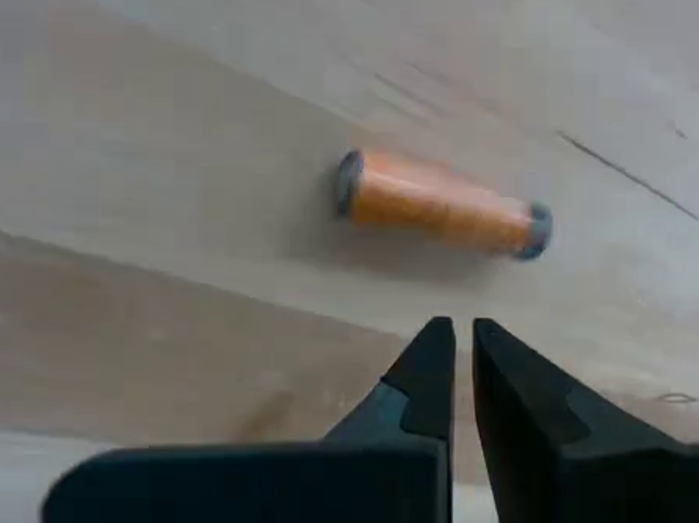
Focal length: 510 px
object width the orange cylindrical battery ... 16 mm
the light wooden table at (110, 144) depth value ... 96 mm
